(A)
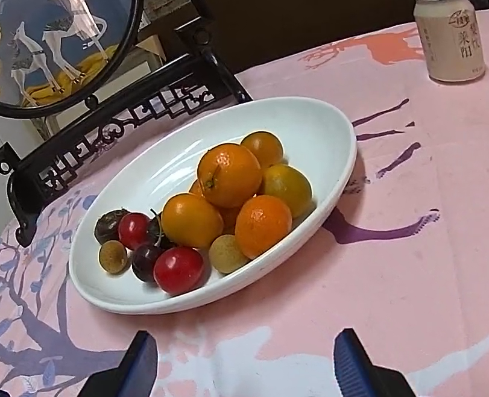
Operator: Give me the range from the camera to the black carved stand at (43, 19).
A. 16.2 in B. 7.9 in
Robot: A
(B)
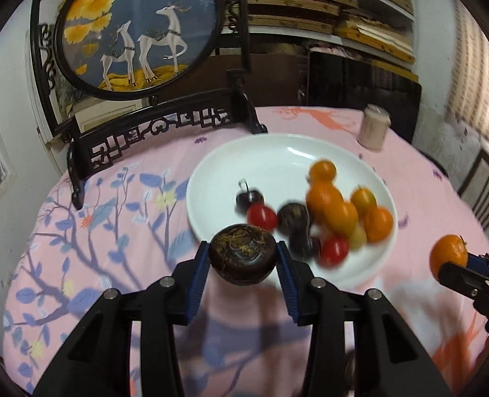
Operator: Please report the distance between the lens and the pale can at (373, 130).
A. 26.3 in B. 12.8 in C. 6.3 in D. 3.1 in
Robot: B
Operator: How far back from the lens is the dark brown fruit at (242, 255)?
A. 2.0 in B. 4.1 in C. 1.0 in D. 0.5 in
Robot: B
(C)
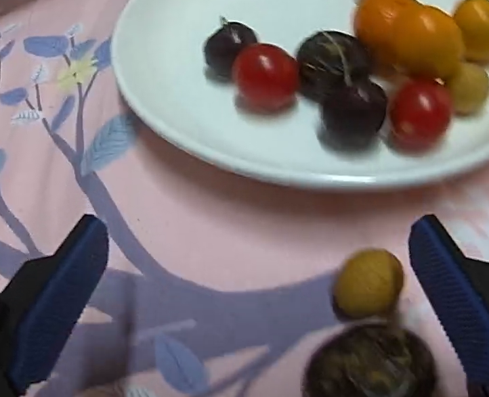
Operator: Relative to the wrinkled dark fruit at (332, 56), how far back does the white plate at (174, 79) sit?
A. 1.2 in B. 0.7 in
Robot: A
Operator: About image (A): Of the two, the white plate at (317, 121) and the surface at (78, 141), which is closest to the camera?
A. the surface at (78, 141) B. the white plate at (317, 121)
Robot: B
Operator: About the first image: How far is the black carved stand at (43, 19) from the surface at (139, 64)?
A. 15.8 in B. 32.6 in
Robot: B
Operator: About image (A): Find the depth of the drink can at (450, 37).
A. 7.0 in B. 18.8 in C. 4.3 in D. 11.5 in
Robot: D
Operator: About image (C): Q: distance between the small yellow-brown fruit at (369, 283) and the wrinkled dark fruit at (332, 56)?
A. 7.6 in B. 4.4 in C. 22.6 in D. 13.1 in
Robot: B
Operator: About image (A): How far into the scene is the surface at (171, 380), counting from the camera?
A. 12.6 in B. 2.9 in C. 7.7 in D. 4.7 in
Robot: C
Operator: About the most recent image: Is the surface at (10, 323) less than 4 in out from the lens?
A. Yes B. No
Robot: A
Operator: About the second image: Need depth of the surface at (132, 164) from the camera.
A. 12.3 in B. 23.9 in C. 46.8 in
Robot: A
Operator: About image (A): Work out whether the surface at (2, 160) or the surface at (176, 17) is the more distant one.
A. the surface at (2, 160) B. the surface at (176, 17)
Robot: B
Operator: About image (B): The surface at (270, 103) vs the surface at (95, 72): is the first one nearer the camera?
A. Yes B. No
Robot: B
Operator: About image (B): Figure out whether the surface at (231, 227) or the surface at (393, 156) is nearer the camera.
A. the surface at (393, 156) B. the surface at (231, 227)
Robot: B
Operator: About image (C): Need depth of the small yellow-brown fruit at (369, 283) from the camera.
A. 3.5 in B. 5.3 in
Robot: B
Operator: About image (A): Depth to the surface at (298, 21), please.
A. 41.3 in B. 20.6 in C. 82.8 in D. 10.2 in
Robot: A
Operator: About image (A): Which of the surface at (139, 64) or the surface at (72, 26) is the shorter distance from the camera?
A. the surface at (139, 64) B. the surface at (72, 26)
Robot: B
